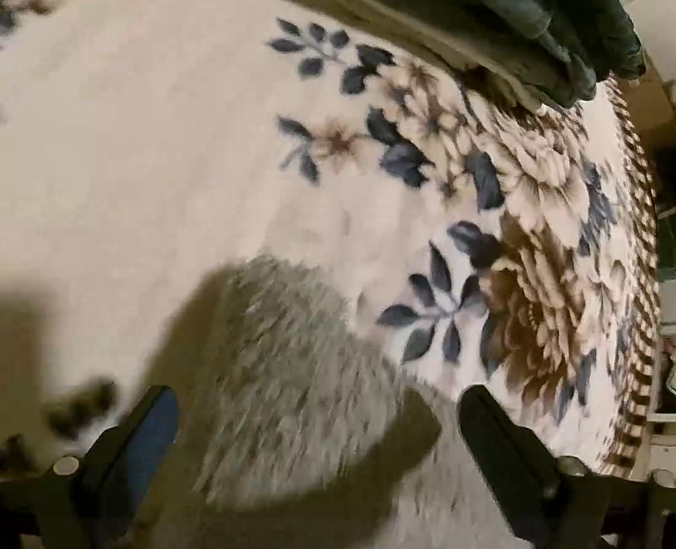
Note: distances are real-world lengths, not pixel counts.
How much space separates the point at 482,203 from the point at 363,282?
118mm

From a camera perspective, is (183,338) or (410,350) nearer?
(183,338)

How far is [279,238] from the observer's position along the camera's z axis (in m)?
0.18

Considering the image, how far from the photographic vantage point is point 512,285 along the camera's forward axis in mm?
258

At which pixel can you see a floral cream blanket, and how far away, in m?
[118, 161], 0.150 m

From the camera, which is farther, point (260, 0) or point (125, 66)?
point (260, 0)

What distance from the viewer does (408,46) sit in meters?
0.25

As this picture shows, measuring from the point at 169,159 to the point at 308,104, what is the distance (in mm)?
85

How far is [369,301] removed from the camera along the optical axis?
0.20m

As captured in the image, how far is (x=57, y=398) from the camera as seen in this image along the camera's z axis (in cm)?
13.0

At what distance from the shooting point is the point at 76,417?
0.13 m

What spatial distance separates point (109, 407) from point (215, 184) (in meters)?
0.12

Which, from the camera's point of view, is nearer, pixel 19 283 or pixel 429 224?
pixel 19 283

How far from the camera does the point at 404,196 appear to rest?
0.22 m

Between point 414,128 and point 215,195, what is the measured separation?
139 mm

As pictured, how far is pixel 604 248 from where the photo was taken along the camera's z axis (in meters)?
0.35

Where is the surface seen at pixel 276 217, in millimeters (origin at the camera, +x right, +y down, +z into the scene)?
(-30, -28, 184)

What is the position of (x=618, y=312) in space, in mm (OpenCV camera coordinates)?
(340, 43, 360)
